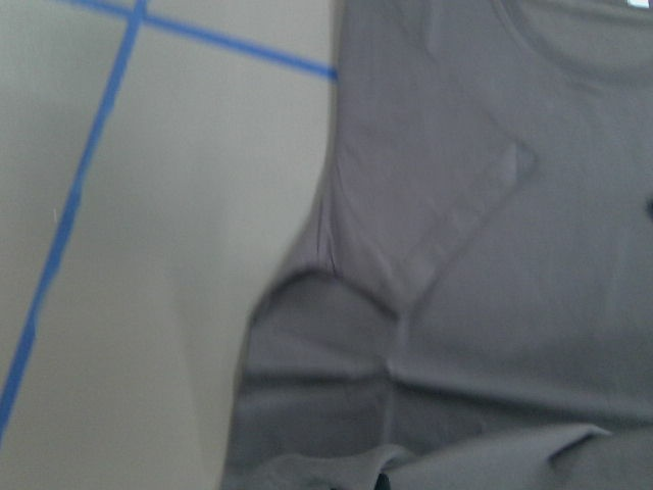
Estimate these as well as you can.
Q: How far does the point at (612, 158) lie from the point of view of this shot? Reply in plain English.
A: The point at (612, 158) sits 15.1 inches from the camera.
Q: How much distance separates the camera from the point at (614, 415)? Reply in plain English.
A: The camera is separated from the point at (614, 415) by 13.8 inches.
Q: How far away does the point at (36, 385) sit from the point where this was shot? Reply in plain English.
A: Measured from the camera, the point at (36, 385) is 12.5 inches away.
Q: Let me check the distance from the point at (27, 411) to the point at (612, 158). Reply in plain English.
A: As the crow flies, the point at (27, 411) to the point at (612, 158) is 18.6 inches.
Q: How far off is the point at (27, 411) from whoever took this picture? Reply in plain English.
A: The distance from the camera to the point at (27, 411) comes out to 12.4 inches.
